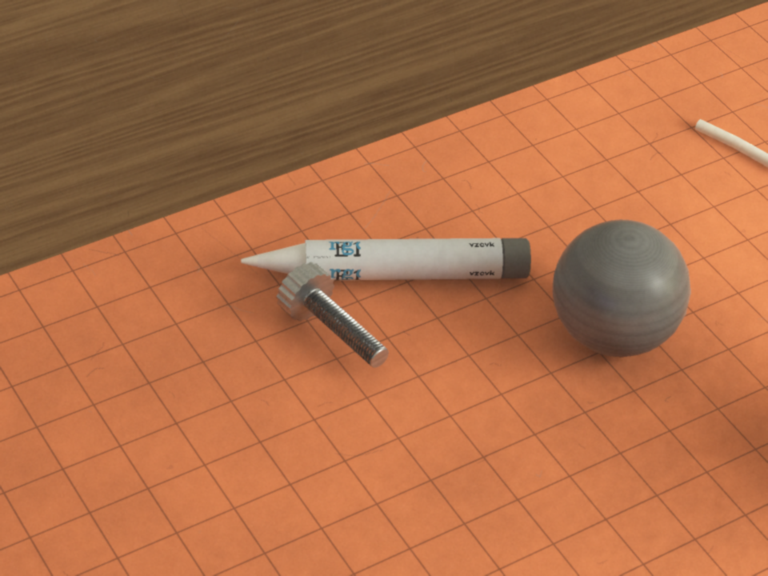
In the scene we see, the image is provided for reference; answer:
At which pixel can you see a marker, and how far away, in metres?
(406, 258), 0.845 metres

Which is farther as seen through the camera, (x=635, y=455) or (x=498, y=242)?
(x=498, y=242)

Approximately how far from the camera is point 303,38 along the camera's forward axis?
1990mm

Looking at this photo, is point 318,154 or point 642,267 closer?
point 642,267

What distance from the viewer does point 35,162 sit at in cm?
184.1

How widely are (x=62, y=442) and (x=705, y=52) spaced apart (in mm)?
389

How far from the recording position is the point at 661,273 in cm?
79.5

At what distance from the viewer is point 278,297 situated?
32.59 inches

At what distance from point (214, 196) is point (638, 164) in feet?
3.088

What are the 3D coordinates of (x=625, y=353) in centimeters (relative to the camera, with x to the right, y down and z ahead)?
(9.8, 2.7, 80.9)

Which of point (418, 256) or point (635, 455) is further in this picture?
point (418, 256)

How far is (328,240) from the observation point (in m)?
0.849

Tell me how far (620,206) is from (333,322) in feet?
0.523

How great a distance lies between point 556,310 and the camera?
32.34 inches

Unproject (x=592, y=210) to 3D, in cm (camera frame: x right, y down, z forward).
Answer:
(9.4, -3.5, 89.4)

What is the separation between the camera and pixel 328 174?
2.965 feet

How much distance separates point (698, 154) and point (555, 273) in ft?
0.472

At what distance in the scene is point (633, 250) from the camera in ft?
2.609
